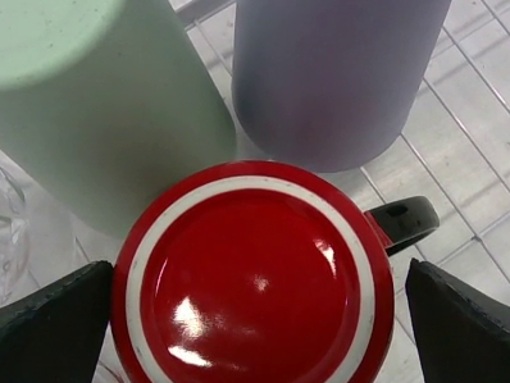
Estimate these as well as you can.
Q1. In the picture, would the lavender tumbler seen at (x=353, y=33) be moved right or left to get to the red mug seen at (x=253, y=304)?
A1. left

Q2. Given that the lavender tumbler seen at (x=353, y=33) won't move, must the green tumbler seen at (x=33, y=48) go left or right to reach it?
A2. right

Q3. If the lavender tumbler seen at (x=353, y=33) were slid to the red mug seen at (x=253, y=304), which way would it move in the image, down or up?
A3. down

